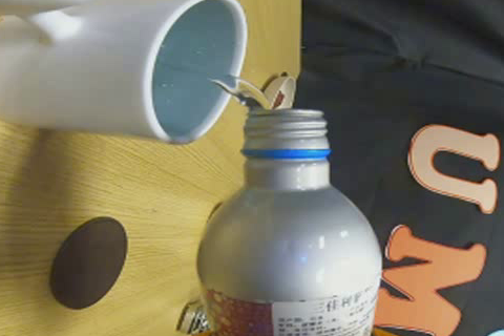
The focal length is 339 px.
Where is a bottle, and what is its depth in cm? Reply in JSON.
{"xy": [290, 262], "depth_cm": 9.5}
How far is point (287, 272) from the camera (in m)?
0.095
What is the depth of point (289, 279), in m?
0.095
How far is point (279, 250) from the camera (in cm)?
9.6
